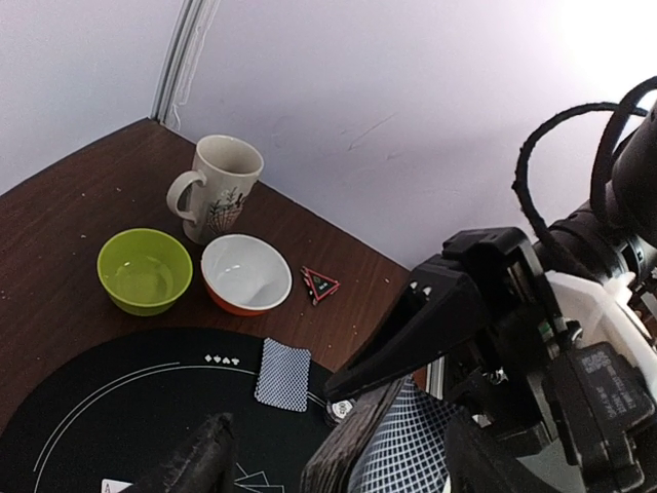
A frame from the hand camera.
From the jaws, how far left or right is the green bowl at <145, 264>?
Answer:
Approximately 9.7 in left.
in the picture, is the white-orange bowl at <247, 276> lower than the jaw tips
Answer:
No.
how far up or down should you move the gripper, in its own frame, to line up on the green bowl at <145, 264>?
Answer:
The up/down offset of the green bowl at <145, 264> from the tool axis, in gripper coordinates, is 3.3 in down.
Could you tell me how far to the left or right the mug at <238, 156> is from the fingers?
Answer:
Estimate: 5.7 in left.
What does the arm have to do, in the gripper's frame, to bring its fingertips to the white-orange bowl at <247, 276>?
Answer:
The gripper should go 5.0 in left, 5.0 in down and 13.2 in forward.
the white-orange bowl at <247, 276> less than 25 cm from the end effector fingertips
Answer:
No
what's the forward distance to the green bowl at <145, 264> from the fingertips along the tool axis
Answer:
Looks like 11.0 in.
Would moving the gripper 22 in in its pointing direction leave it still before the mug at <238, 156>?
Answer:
No
